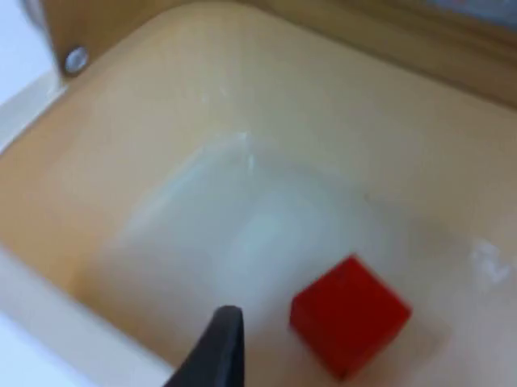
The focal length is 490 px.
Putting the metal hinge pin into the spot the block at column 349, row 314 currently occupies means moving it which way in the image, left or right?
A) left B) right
B
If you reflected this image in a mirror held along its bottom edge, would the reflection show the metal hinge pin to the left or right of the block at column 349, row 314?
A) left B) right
A
